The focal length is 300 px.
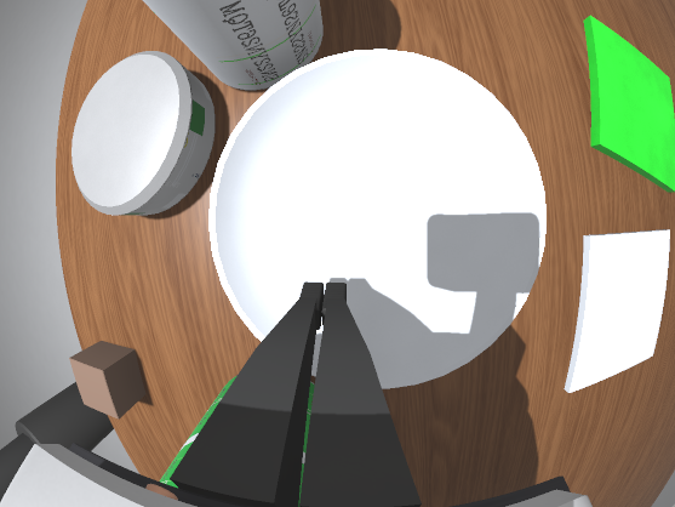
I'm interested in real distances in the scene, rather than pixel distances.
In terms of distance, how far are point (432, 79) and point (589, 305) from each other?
0.16 metres

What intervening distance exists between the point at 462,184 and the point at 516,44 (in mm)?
105

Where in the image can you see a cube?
(108, 377)

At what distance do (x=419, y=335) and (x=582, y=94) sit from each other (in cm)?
18.5

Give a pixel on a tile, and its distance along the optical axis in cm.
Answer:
(618, 303), 13.8 cm

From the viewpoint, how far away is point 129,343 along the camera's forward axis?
0.525ft

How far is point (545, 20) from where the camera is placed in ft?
0.40

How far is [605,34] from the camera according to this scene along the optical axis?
110mm

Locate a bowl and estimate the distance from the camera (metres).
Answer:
(382, 208), 0.139 metres

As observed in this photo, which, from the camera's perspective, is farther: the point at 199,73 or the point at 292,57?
the point at 199,73

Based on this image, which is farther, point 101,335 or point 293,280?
point 101,335

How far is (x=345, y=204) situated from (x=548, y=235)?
0.383ft

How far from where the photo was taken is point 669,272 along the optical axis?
0.455 ft

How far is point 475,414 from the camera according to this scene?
0.16m

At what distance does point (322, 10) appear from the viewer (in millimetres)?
130

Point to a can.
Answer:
(142,136)

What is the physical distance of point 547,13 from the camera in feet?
0.40

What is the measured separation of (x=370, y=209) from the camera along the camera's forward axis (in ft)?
0.46

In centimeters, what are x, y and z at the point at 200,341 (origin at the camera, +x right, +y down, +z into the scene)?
(-7.9, 5.1, 15.7)

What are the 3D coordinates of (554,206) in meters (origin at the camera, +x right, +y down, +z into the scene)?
(0.124, -0.025, 0.139)

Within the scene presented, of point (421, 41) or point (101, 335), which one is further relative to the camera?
point (101, 335)
